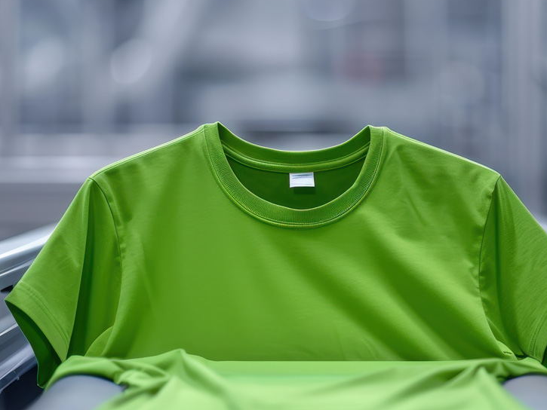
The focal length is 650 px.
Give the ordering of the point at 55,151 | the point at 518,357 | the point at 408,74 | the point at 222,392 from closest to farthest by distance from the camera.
the point at 222,392, the point at 518,357, the point at 55,151, the point at 408,74

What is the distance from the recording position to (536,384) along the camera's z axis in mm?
804

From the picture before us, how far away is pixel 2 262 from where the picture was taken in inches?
36.8

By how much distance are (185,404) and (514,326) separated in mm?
491

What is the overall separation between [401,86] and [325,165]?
3.25m

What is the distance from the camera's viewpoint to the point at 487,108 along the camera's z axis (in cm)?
217

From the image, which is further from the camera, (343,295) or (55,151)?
(55,151)

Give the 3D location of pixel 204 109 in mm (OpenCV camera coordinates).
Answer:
(-465, -649, 4489)

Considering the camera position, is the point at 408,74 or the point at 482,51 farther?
the point at 408,74

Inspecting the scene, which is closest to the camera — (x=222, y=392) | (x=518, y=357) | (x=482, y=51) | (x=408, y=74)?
(x=222, y=392)

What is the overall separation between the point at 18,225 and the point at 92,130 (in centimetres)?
158

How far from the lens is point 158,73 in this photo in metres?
3.99

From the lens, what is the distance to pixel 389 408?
2.33ft

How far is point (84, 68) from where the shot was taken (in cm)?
353

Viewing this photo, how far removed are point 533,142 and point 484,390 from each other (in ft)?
3.57

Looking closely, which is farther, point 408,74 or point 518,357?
point 408,74

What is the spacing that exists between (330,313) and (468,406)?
0.93 feet

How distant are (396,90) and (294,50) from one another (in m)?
0.86

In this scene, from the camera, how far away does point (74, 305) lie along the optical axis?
0.92m

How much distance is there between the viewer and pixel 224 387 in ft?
2.46

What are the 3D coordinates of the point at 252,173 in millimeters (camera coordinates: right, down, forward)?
(-33, -50, 1052)

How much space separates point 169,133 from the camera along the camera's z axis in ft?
10.8

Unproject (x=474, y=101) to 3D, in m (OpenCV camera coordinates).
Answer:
(0.74, -0.38, 2.38)
